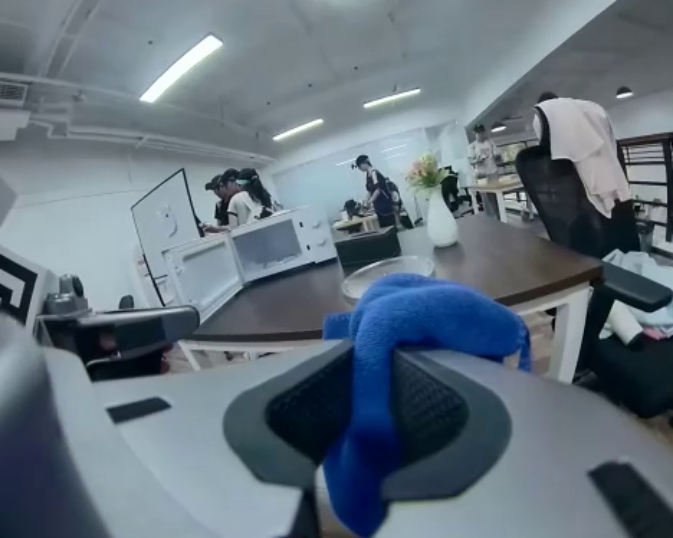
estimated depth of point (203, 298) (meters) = 0.70
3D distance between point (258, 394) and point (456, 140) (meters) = 6.02
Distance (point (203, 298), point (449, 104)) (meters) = 6.16
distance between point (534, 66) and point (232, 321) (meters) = 3.93
